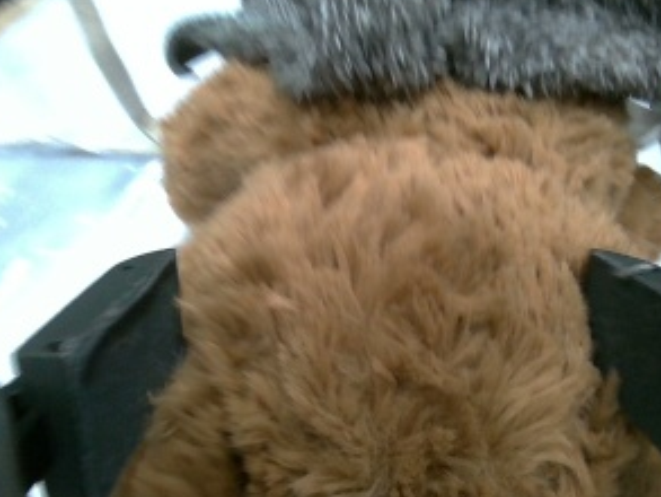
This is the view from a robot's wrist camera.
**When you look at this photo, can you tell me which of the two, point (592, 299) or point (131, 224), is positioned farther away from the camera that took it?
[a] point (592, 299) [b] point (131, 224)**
b

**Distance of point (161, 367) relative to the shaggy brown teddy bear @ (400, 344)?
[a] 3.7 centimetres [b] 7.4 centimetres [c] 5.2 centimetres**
a

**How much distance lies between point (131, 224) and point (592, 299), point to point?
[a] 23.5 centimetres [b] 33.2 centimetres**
a

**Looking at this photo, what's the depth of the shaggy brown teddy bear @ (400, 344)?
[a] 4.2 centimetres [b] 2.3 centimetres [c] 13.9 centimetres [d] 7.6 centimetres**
d

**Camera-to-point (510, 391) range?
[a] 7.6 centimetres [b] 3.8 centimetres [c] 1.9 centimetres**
a

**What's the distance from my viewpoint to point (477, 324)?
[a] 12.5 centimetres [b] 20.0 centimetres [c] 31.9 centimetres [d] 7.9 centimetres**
d

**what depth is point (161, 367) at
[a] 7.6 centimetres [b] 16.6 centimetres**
a

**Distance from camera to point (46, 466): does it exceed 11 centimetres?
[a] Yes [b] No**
b

